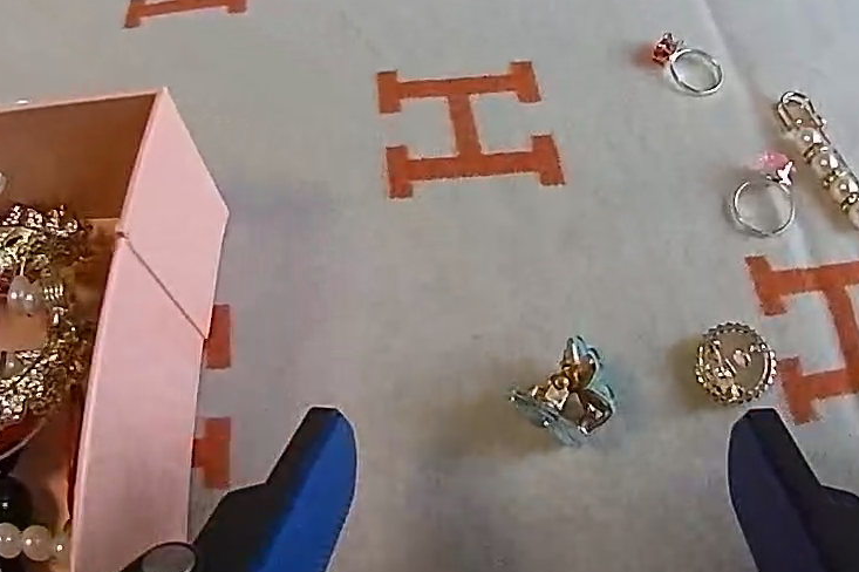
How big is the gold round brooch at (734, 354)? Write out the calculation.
Actual size ≈ 1.9 cm
Edges: (734, 322), (734, 404)
Apparent size = 404 - 322 = 82 px
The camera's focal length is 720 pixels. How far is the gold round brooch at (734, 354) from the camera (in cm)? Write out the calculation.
Depth = focal length * actual size / apparent size = 720 * 1.9 / 82 = 16.7 cm
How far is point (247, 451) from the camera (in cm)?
14.7
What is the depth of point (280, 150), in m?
0.19
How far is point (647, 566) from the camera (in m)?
0.14
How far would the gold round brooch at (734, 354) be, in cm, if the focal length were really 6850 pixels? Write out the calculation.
Depth = focal length * actual size / apparent size = 6850 * 1.9 / 82 = 158.7 cm
